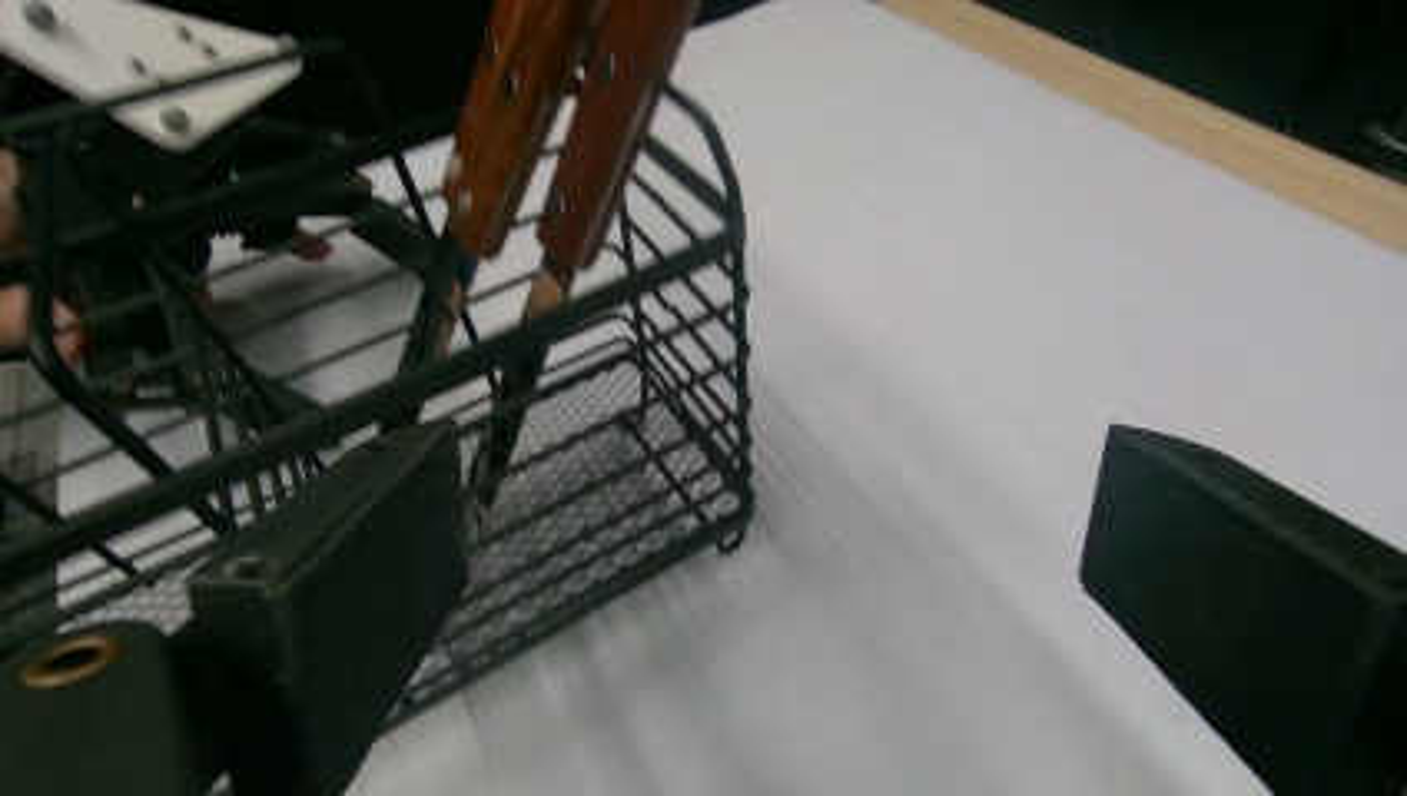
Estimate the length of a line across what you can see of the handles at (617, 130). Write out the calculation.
Real size ≈ 1.4 cm
Opposite edges: (574, 113), (642, 140)
Size in pixels = √((642 - 574)² + (140 - 113)²) = 73 px
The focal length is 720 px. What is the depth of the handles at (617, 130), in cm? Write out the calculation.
Depth = focal length × real size / size in pixels = 720 × 1.4 / 73 = 13.8 cm
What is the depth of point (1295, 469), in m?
0.24
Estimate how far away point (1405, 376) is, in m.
0.26
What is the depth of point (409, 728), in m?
0.20
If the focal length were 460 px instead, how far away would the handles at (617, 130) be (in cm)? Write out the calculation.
Depth = focal length × real size / size in pixels = 460 × 1.4 / 73 = 8.8 cm
